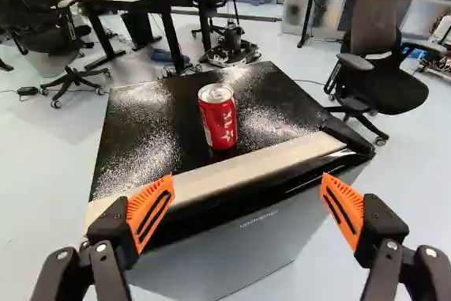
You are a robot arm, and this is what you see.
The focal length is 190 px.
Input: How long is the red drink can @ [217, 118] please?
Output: 11.3cm
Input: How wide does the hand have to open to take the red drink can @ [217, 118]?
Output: 5.5cm
